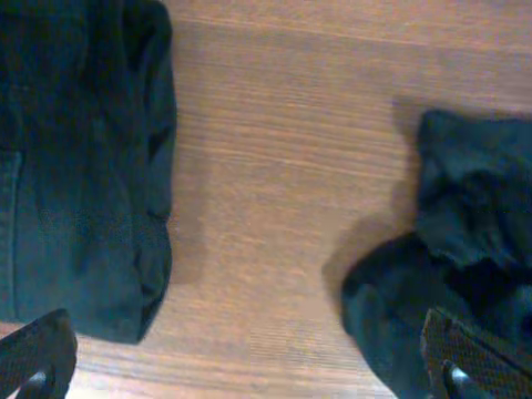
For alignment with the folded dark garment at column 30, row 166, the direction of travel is left.
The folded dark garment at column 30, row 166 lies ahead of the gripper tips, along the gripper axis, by four inches.
